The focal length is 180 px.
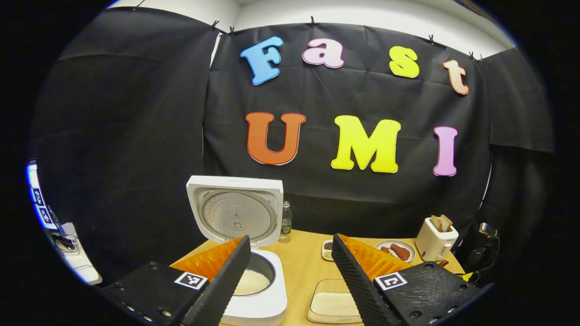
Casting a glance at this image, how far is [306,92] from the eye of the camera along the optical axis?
0.798 meters

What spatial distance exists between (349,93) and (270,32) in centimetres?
66.0

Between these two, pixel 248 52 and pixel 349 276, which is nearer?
pixel 349 276

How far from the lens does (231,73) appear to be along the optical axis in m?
0.863

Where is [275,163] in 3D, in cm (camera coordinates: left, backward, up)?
(7.1, -86.3, -0.5)

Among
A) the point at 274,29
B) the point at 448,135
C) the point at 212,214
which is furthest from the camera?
the point at 274,29

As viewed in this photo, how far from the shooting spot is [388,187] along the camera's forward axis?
2.452ft

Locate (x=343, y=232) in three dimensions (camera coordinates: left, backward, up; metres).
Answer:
(-0.265, -0.804, -0.398)

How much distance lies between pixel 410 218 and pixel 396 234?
0.128 m

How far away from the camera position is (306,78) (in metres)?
0.788

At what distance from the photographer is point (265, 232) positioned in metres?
0.420

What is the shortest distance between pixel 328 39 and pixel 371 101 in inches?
18.10

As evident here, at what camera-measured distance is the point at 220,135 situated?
2.947 feet

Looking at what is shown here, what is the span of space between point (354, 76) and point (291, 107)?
0.365 metres

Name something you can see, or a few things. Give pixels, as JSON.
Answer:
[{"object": "white rice cooker", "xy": [260, 302]}]

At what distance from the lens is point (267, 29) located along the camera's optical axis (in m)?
0.777

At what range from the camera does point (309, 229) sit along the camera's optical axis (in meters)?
0.833

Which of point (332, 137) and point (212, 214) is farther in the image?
point (332, 137)
